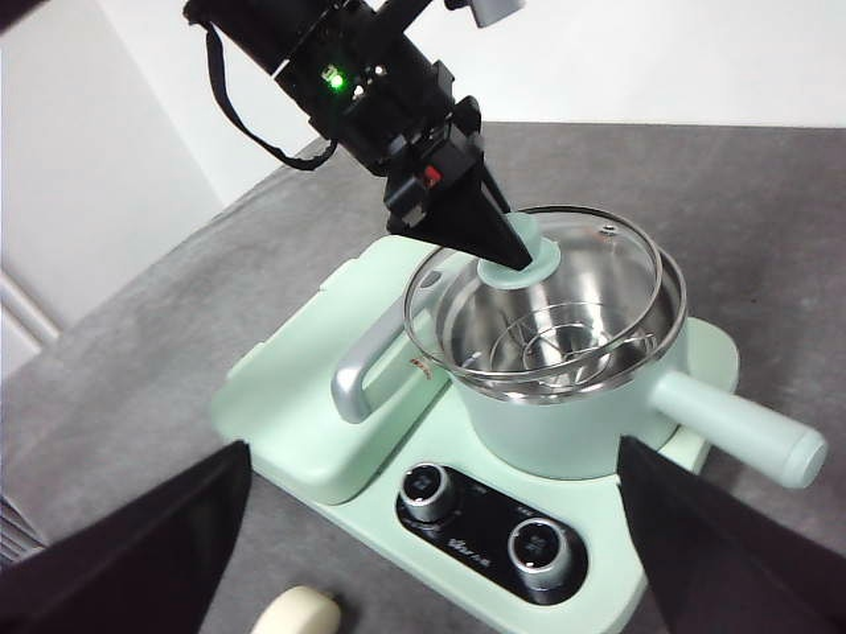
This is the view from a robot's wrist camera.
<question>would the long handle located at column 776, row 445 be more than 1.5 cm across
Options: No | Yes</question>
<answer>Yes</answer>
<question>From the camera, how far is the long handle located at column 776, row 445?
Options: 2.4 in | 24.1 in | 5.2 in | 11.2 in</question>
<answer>11.2 in</answer>
